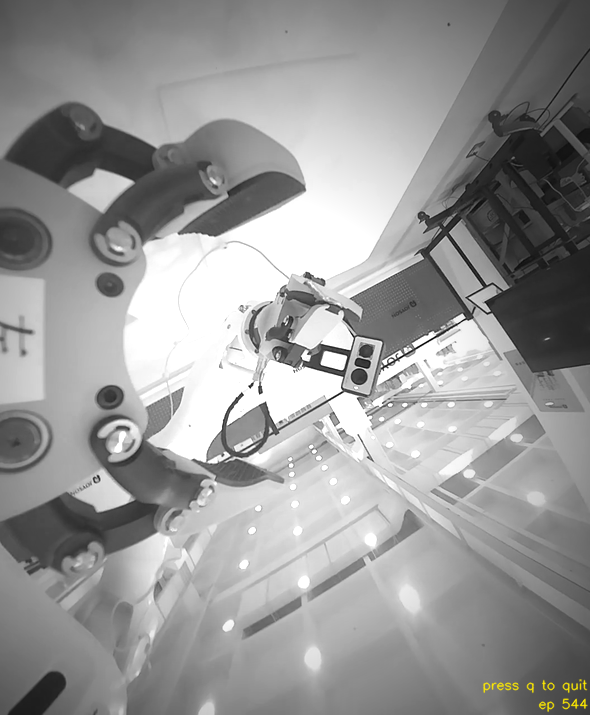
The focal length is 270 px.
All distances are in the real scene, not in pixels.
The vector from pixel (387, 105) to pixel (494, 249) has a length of 323 centimeters.
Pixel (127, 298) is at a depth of 6 centimeters.
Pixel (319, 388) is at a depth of 330 centimeters.
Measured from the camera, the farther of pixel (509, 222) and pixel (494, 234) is pixel (494, 234).
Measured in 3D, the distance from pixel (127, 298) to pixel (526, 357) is 321 centimeters.
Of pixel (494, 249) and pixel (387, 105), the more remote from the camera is pixel (494, 249).
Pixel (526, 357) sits 240 centimeters from the camera.
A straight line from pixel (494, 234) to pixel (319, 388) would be 254 centimeters long.
